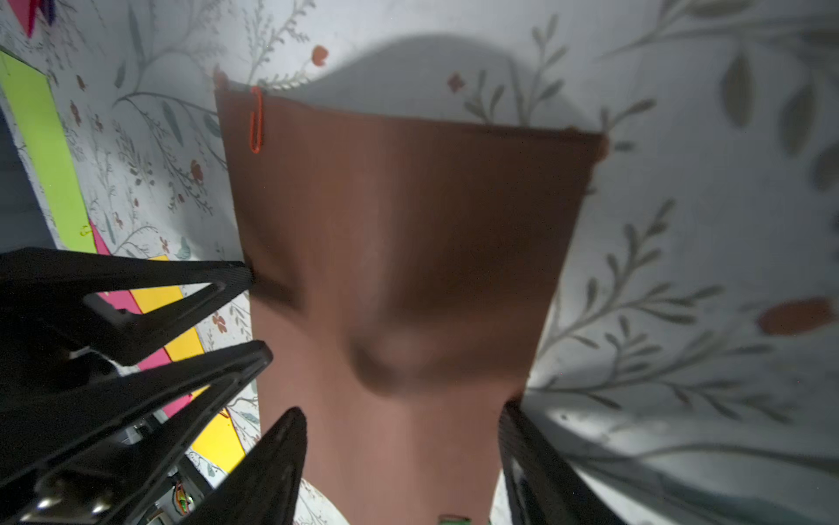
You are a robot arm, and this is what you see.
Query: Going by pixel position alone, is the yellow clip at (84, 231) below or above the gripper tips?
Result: Above
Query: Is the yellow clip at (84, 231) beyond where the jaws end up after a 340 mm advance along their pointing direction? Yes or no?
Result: No
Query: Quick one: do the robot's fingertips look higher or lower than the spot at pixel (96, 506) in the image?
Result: Higher
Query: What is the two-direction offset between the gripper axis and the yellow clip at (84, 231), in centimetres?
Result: Left by 33.9 cm, then down by 2.6 cm
